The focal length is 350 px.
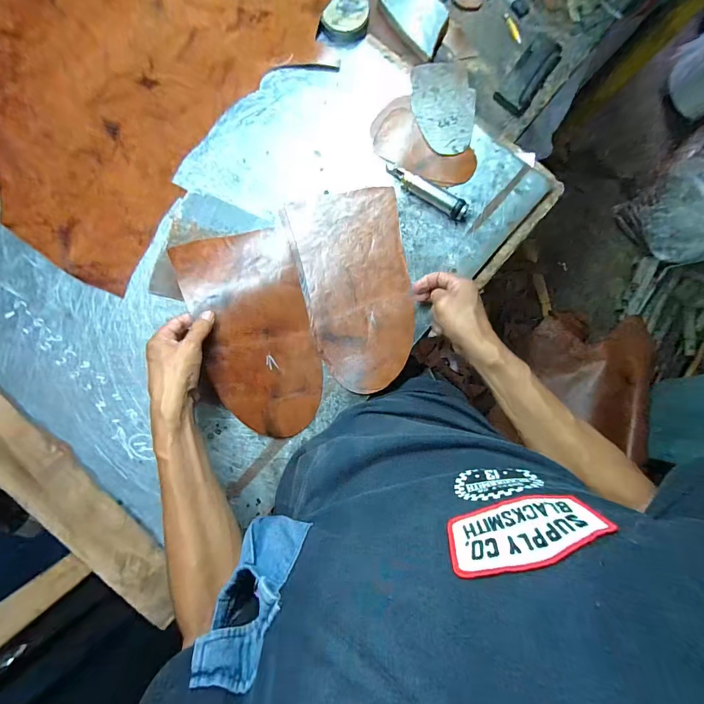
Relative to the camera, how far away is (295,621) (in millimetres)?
205

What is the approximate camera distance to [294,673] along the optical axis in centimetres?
18.0

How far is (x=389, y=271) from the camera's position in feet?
1.74

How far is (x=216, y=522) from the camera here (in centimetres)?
37.5

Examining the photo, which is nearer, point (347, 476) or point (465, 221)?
point (347, 476)

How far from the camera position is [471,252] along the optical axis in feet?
1.75

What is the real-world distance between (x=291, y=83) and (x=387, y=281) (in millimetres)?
355

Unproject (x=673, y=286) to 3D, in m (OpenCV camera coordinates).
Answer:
(1.322, -0.271, 1.455)

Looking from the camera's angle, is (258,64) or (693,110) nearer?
(258,64)

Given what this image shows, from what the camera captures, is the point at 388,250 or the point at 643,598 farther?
the point at 388,250

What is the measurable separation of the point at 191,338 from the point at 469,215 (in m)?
0.43

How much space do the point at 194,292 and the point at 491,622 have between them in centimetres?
45.2

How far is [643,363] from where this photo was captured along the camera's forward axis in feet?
3.97

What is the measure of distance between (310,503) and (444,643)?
188 mm

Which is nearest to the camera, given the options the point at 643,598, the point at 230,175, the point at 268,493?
the point at 643,598

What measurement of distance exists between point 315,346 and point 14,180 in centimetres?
49.8

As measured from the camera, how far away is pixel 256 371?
19.10 inches

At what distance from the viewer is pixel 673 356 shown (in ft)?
4.76

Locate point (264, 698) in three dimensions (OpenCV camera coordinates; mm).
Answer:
(-45, 178, 182)

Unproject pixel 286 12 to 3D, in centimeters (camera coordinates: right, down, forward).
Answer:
(-10.3, -53.3, 55.6)

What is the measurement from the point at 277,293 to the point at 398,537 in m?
0.37

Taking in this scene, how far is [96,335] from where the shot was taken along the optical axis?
0.50 meters

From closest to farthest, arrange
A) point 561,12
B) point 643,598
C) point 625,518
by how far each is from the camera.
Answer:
point 643,598
point 625,518
point 561,12
